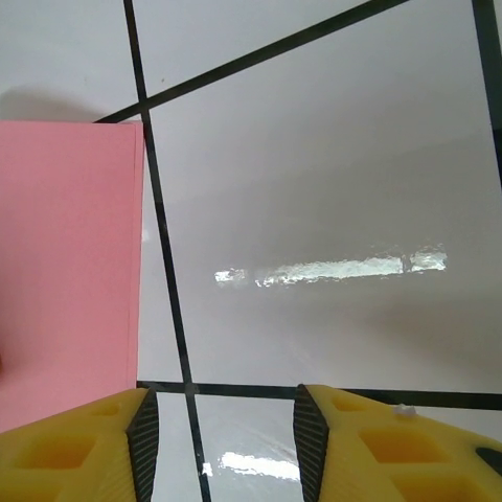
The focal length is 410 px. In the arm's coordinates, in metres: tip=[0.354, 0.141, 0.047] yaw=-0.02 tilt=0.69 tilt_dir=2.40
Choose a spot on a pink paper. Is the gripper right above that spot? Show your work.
Pink paper: pixel (51, 190)
Going straight down, the gripper lands at: (289, 365)
Error right in the picture ≈ -0.092 m
Error up in the picture ≈ 0.059 m
Picture right, in the arm's axes = (cos(yaw), sin(yaw)) = (cos(-0.02), sin(-0.02)) = (1.000, -0.020)
Picture up, in the arm's axes = (-sin(yaw), cos(yaw)) = (0.020, 1.000)
Move = error right · picture right + error up · picture up = -0.092 · (1.000, -0.020) + 0.059 · (0.020, 1.000) = (-0.091, 0.061) m
Target = tip + move = (0.354, 0.141) + (-0.091, 0.061) = (0.263, 0.202) m
Length of the move = √((-0.091)² + 0.061²) = 0.110 m
Lined up (within 0.02 m)? 0.110 ≥ 0.02, so no
